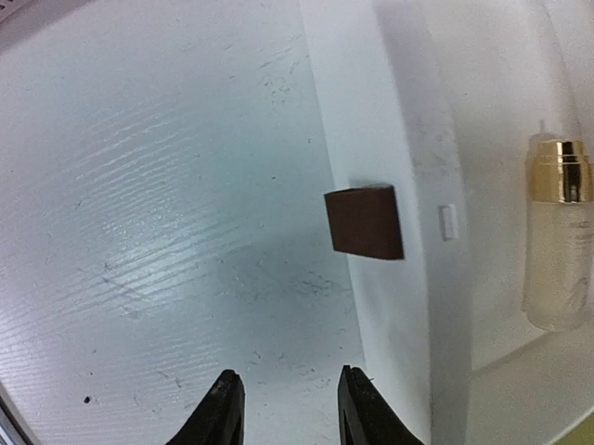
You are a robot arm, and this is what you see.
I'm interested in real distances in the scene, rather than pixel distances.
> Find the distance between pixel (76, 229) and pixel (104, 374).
Going straight from pixel (76, 229) to pixel (104, 374) covers 3.2 inches.
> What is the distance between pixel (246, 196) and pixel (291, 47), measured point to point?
Taking depth into account, pixel (246, 196) and pixel (291, 47) are 2.9 inches apart.
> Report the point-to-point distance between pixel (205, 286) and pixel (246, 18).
The 3D distance between pixel (205, 286) and pixel (246, 18) comes to 5.1 inches.
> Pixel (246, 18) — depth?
The camera sees pixel (246, 18) at a depth of 5.2 inches.
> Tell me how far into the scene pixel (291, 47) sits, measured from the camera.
Pixel (291, 47) is at a depth of 5.3 inches.
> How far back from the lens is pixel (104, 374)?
The distance between the lens and pixel (104, 374) is 5.5 inches.
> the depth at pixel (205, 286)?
Pixel (205, 286) lies at roughly 5.6 inches from the camera.
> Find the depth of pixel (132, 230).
From the look of it, pixel (132, 230) is 5.3 inches from the camera.
